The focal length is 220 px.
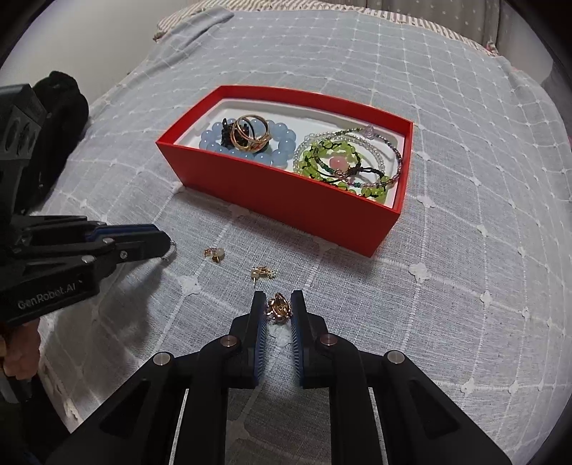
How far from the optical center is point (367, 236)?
4.83 inches

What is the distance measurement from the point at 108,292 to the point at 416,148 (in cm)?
33.5

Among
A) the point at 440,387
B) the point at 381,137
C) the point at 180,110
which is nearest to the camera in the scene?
the point at 440,387

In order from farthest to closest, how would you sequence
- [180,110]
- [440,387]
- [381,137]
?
[180,110]
[381,137]
[440,387]

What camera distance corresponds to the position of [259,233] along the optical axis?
16.0cm

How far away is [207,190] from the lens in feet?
0.576

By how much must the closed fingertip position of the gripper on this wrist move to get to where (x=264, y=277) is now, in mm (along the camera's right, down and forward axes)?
(-11, -13, 13)

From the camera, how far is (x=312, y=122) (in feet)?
0.512

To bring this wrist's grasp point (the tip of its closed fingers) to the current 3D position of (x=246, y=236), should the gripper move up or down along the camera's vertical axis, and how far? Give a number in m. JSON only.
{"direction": "up", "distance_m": 0.040}

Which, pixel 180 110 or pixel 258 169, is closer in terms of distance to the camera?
pixel 258 169

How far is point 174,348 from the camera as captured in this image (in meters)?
0.121

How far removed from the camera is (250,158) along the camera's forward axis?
14.0 cm

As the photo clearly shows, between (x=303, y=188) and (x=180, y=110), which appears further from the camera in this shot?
(x=180, y=110)

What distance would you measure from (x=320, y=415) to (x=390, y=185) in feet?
0.466

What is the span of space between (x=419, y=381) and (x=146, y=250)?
159 mm

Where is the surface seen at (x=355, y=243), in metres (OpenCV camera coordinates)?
(0.049, 0.001, 0.136)

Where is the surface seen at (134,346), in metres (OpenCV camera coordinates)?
(-0.105, 0.075, 0.119)

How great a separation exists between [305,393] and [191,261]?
0.387 feet

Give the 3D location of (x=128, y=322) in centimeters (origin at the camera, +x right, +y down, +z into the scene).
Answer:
(-11.4, 6.1, 12.8)

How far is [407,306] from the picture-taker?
12.1 centimetres

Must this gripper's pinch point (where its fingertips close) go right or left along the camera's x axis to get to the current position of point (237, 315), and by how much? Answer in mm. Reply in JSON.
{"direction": "left", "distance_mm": 28}

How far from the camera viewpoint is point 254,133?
0.151m

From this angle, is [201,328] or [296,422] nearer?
[296,422]

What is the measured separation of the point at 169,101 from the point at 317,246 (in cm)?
37.9

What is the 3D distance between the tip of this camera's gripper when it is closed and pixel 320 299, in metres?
0.025

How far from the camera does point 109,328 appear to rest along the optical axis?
12.5 cm
